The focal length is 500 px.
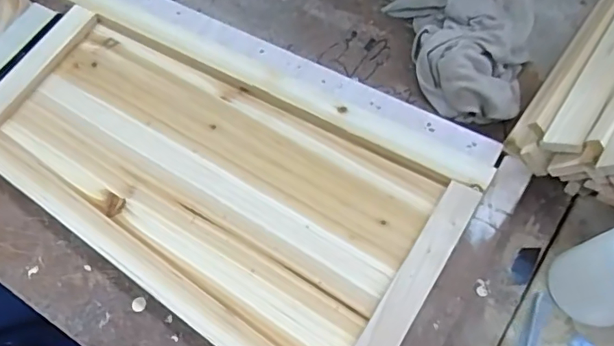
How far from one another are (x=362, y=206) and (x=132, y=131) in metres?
0.220

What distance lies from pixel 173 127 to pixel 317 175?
0.141m

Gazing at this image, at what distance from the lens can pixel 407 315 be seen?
1.278ft

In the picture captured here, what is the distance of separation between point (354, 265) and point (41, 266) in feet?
0.868

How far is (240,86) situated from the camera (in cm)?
48.1

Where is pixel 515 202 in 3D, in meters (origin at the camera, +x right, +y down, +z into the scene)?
(0.169, 0.026, 0.442)

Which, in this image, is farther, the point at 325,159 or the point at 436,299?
the point at 325,159

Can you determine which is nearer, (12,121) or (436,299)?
(436,299)

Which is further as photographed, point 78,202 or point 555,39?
point 555,39

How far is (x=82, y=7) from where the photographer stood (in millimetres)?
503

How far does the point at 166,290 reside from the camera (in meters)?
0.379

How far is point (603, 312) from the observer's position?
15.55 inches

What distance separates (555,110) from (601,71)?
5.2 cm

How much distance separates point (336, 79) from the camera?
19.08 inches

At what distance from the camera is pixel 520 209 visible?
45.2 cm

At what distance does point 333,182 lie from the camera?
1.457 ft

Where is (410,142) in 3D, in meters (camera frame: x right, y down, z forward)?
(0.087, -0.025, 0.459)

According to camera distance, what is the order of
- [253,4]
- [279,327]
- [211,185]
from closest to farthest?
[279,327], [211,185], [253,4]

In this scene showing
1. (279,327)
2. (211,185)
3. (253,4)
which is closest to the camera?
(279,327)

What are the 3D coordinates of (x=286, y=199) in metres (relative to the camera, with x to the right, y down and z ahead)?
(-0.019, 0.023, 0.432)

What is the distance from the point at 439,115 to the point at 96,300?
344 millimetres

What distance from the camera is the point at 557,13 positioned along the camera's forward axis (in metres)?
0.572

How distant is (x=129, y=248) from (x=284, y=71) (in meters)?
0.221
